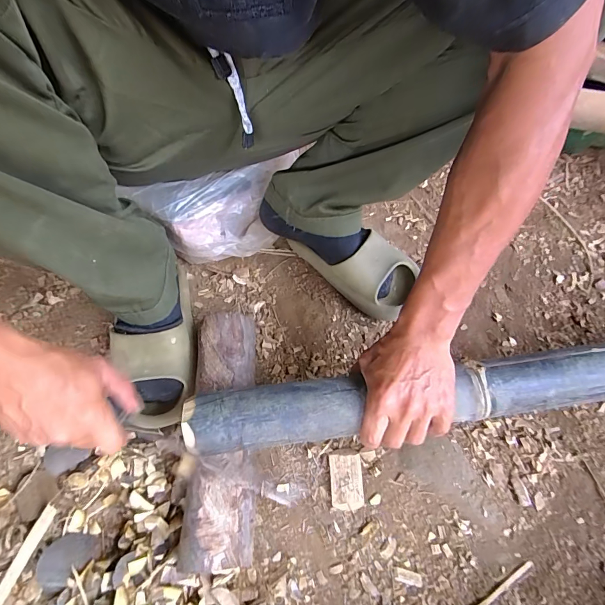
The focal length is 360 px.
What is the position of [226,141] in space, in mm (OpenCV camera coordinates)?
(-86, -182, 403)

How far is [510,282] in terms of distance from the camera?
1.743 feet

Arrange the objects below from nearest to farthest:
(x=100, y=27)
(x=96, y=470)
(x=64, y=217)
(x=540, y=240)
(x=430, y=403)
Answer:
(x=100, y=27), (x=64, y=217), (x=430, y=403), (x=96, y=470), (x=540, y=240)

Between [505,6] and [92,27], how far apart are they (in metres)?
0.252

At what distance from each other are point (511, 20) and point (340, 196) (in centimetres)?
24.1

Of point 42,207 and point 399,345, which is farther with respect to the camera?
point 399,345

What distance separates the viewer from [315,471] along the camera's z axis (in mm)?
416

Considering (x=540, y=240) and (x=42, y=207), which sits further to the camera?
(x=540, y=240)

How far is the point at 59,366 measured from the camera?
299mm

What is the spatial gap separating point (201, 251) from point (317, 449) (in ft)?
1.010

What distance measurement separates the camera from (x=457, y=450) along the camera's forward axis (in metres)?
0.408

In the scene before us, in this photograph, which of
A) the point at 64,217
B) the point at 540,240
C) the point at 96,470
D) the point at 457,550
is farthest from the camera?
the point at 540,240

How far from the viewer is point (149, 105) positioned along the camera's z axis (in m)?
0.290

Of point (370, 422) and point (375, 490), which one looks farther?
point (375, 490)

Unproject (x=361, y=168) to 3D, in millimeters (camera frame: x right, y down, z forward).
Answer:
(69, -157, 418)

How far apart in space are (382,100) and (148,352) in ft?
1.291

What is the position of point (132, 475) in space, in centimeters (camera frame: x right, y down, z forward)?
(-19.7, 20.1, 41.3)

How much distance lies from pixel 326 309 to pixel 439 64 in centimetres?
31.3

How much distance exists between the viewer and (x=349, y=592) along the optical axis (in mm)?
364

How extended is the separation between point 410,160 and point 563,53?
7.01 inches

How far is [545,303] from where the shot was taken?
514 mm

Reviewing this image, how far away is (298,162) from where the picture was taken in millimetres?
477

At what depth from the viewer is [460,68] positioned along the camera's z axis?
0.322m
